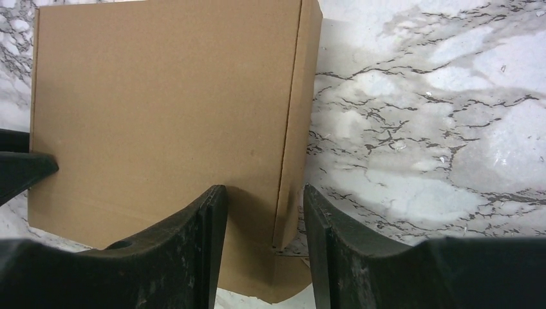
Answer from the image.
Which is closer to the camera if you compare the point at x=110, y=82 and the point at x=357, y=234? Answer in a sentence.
The point at x=357, y=234 is in front.
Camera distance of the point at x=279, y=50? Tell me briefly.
13.9 centimetres from the camera.
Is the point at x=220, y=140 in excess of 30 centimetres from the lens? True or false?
False.
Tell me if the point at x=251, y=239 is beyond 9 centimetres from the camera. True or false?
True.
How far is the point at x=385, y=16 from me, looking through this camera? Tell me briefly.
Maybe 15.2 centimetres.
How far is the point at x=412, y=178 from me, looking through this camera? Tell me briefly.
About 15.0 centimetres.
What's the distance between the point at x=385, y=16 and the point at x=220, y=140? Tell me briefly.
approx 11.3 centimetres
